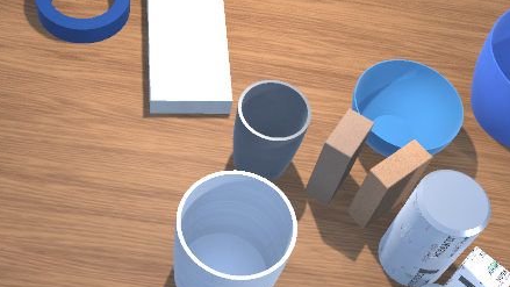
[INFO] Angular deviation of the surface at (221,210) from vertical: 3°
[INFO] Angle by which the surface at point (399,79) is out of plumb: 22°
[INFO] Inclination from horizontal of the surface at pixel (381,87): 58°
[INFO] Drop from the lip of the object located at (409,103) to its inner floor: 0.057 m
